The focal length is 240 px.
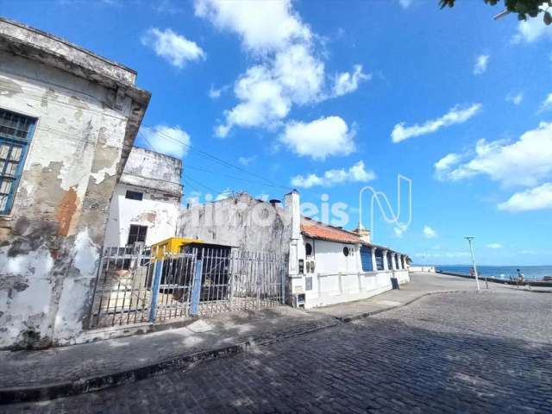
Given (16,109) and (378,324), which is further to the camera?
(378,324)

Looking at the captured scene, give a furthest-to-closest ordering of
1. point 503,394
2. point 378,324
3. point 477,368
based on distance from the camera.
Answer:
point 378,324 > point 477,368 > point 503,394

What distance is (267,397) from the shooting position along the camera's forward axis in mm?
3545

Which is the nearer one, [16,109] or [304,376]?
[304,376]

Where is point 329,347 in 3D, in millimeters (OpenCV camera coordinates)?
(1298, 3431, 5832)

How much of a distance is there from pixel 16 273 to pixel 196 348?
4.09 metres

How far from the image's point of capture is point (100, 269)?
235 inches

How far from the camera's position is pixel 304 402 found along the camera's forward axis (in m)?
3.41

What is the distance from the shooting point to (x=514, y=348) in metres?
5.93

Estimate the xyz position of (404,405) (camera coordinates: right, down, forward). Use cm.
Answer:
(180, 279, 334)

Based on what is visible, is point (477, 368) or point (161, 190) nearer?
point (477, 368)

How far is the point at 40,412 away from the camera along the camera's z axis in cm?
321

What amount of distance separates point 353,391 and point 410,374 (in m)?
1.39

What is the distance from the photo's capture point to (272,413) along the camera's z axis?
3.15m

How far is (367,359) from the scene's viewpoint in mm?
5035

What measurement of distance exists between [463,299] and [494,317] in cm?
666

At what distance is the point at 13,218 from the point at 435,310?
15.4m

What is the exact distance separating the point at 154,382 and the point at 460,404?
15.6ft

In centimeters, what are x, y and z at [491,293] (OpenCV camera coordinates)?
(1685, 679, 1866)

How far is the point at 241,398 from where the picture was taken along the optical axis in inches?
138

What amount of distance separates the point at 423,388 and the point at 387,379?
0.52 meters

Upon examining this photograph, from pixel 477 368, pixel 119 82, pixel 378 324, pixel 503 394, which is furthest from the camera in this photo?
pixel 378 324

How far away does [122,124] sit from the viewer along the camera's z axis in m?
6.82
